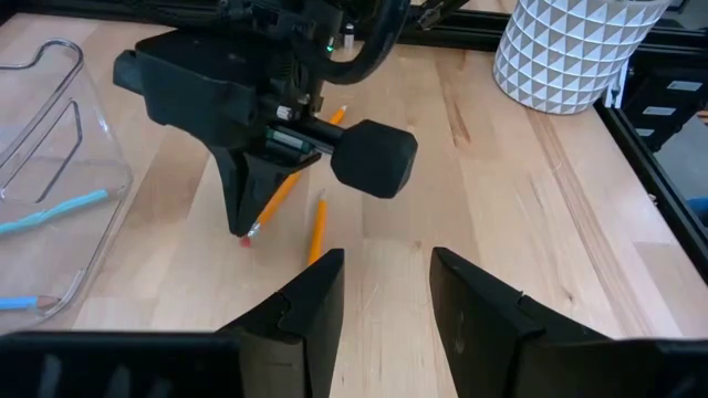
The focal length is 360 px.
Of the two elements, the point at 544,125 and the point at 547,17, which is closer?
the point at 547,17

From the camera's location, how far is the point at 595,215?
0.32 m

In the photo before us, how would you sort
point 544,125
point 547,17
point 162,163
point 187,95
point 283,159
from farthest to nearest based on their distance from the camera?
point 544,125 → point 547,17 → point 162,163 → point 283,159 → point 187,95

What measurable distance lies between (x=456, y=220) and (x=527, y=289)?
7.5 centimetres

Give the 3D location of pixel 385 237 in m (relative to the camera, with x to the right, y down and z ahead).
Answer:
(0.023, 0.027, 0.287)

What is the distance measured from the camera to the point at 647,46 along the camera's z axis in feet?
1.58

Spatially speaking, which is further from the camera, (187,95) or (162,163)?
(162,163)

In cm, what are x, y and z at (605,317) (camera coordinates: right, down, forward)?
(18.2, 8.4, 26.0)

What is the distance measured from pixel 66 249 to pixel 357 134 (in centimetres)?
23.4

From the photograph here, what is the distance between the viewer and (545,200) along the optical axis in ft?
1.07

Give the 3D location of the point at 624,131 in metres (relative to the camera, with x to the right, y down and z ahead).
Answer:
(0.295, -0.079, 0.392)

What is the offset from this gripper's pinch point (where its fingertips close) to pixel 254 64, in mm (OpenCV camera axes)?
(-55, -80, 49)

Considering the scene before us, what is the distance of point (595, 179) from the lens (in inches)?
13.73

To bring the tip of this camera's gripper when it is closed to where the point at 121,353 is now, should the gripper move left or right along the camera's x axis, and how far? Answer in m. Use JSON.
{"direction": "left", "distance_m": 0.033}

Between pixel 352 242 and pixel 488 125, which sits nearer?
pixel 352 242

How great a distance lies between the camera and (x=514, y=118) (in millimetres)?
395

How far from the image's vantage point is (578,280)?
0.911ft

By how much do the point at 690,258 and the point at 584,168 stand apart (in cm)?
11.3

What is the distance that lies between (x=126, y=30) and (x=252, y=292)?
39.6cm

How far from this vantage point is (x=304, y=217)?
0.29 meters

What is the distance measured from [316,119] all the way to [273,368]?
0.18 metres

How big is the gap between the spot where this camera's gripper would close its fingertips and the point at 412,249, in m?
0.18

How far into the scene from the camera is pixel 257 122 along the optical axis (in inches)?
6.56

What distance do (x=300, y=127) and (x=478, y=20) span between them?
40.1cm

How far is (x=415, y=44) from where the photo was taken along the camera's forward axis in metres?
0.47

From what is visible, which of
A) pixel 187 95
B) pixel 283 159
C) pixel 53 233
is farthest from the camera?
pixel 53 233

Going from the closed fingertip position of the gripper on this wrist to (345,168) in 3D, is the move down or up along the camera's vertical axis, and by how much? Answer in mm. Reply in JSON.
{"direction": "up", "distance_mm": 37}
